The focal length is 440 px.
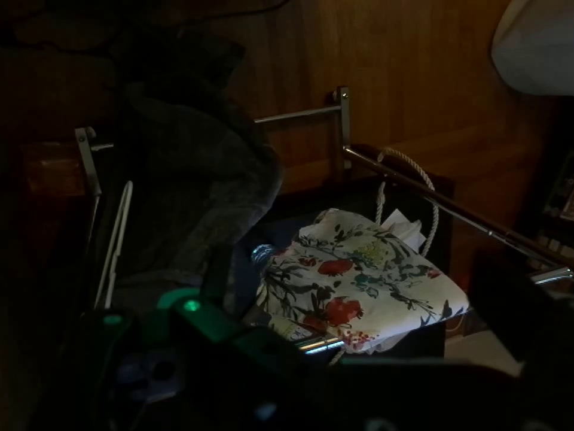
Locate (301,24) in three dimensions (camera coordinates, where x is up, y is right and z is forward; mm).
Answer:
(515, 37, 1190)

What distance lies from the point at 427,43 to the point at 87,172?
1051 millimetres

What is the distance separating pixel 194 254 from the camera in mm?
538

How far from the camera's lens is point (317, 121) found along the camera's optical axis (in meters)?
1.322

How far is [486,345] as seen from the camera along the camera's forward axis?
6.024 ft

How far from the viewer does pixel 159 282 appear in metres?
0.525

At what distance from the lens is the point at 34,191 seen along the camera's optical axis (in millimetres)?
1043

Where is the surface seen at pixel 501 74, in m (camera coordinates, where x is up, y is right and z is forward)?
(0.470, 0.714, 1.498)

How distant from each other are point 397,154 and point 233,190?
2.130 ft

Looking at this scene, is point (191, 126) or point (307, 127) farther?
point (307, 127)

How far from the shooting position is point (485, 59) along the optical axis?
1.458 meters

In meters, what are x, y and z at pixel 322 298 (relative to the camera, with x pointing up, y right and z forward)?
(-0.108, 0.046, 0.571)

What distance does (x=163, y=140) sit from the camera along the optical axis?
2.219 ft

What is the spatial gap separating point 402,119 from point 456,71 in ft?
0.758

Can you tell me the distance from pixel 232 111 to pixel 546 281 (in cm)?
50.3

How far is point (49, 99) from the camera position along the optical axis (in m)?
1.025

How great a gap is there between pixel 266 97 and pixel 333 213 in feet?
1.848

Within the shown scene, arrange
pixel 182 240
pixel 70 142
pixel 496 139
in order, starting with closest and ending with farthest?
1. pixel 182 240
2. pixel 70 142
3. pixel 496 139

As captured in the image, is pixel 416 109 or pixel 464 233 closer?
pixel 416 109

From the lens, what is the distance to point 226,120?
63.9 cm

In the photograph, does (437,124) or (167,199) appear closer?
(167,199)

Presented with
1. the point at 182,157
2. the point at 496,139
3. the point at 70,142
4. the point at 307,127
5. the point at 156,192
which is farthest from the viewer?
the point at 496,139

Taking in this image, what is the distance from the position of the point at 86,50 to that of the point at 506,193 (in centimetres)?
152.9
